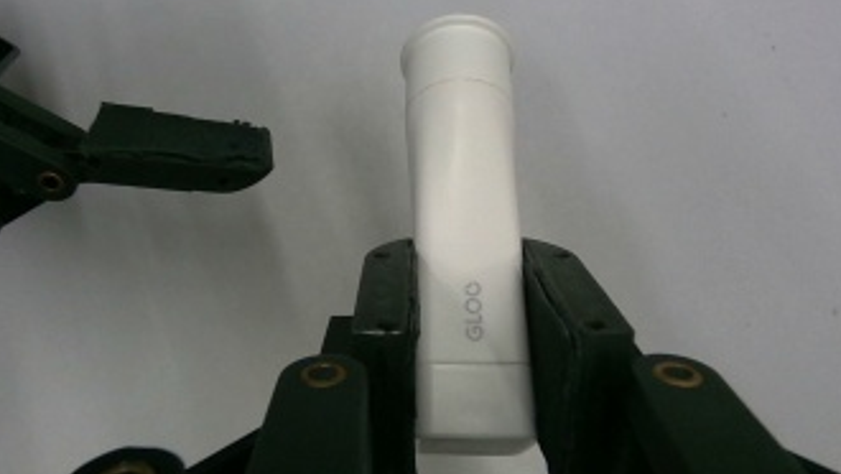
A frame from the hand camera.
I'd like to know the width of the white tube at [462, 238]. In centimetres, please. My estimate is 1.6 centimetres.
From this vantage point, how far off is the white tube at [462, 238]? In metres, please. 0.082 metres.
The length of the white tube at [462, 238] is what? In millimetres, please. I'd guess 74 millimetres.
